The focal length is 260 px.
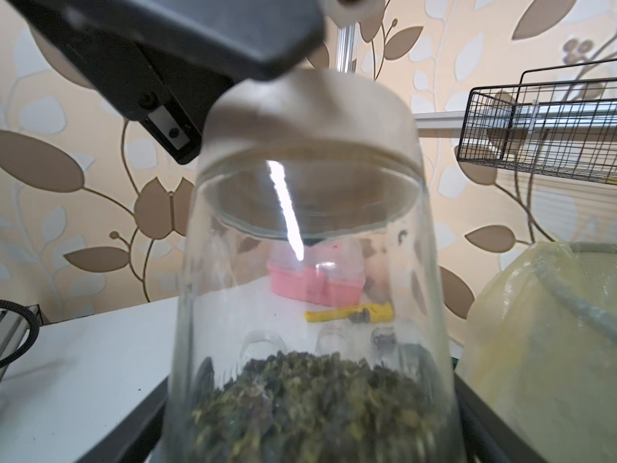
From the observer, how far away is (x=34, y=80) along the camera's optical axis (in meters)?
0.476

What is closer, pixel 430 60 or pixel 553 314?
pixel 553 314

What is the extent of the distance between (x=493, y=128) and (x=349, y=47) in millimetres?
516

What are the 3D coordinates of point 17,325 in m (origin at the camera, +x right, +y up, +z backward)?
(-0.569, -0.170, -0.513)

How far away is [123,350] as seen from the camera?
48.0 centimetres

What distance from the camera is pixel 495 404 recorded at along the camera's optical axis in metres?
0.141

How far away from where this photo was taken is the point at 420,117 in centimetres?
58.4

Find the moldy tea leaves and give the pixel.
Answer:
(314, 397)

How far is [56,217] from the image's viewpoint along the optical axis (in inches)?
21.72

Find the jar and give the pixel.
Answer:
[306,280]

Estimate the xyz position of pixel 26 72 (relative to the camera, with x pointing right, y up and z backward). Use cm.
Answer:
(-51.3, 26.8, -46.9)

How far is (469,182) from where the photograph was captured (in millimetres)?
520

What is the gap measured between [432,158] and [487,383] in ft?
1.730

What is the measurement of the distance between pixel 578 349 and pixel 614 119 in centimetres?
41.7

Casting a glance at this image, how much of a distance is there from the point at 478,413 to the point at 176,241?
2.424 ft

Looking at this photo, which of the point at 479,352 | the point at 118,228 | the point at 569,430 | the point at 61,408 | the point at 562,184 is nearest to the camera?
the point at 569,430

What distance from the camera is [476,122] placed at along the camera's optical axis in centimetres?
47.6

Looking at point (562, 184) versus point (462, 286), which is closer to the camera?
point (562, 184)

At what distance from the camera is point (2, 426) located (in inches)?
13.70
